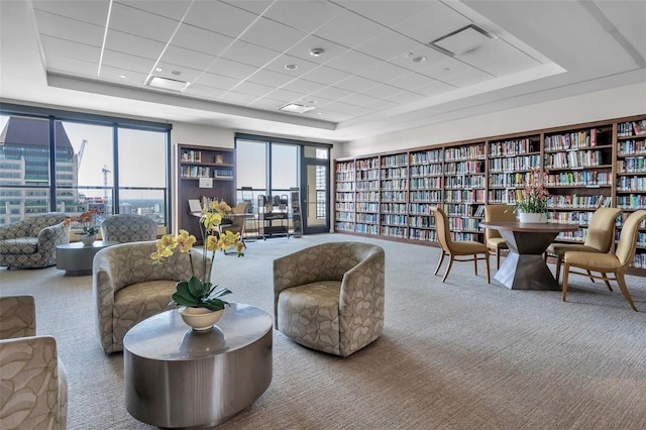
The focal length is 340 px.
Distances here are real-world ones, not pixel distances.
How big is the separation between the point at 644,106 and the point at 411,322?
5.09 m

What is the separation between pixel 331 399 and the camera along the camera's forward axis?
198cm

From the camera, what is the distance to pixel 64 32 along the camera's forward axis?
4078 millimetres

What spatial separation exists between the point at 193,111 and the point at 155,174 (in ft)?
6.54

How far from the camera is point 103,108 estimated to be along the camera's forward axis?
6793 millimetres

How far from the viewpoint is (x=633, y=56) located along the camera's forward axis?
14.1 ft

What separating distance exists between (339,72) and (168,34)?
245cm

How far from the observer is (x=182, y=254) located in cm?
310

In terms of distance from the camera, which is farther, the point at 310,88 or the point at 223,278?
the point at 310,88

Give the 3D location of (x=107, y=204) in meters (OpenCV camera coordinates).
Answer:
(-4.67, -0.23, 7.45)

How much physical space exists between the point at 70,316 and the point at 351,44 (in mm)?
4372

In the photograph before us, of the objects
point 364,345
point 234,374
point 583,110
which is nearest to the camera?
point 234,374

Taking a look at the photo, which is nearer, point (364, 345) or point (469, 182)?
point (364, 345)

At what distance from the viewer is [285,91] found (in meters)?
6.30

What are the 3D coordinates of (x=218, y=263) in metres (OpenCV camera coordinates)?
(-1.77, 0.83, 5.81)

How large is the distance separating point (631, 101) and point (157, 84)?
7.52m

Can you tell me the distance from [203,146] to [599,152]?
7.76 metres

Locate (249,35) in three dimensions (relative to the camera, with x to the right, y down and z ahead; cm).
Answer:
(-89, -218, 420)

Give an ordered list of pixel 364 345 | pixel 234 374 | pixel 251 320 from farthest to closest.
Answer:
pixel 364 345 > pixel 251 320 > pixel 234 374

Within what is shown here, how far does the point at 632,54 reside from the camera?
14.0 feet

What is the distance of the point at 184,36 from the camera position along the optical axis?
420 centimetres

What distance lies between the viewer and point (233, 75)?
18.0 ft

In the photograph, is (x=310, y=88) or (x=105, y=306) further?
(x=310, y=88)
